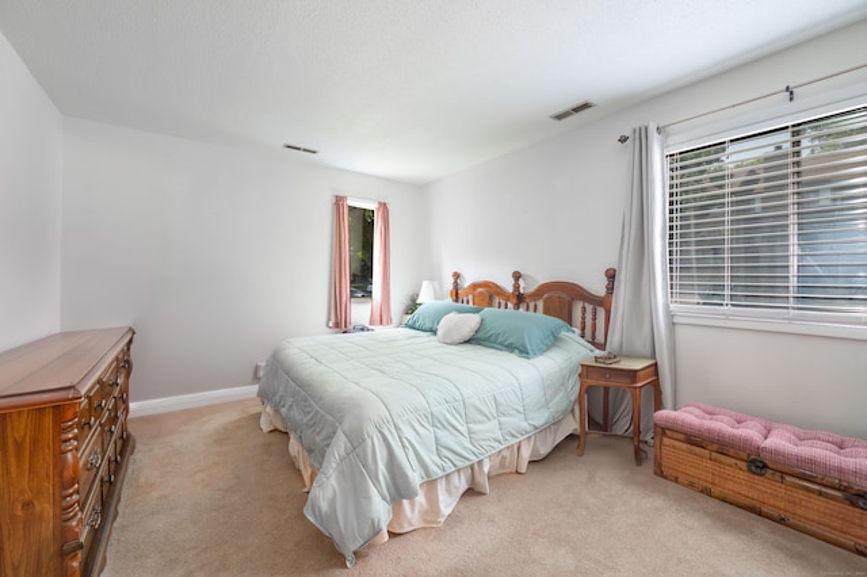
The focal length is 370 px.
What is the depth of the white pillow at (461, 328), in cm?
321.3
